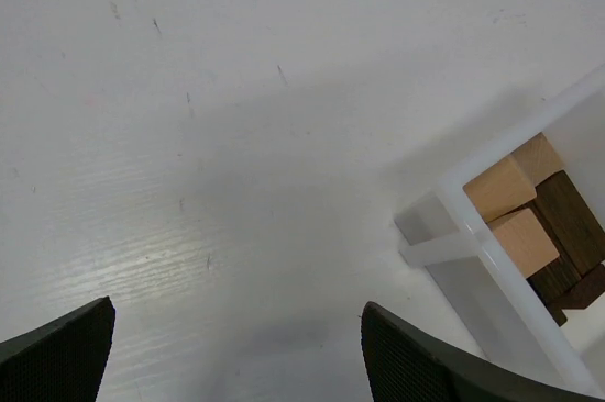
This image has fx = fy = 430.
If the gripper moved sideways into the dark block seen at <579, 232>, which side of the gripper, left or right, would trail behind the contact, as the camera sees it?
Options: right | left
left
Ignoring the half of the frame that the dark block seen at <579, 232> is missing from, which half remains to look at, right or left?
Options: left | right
right
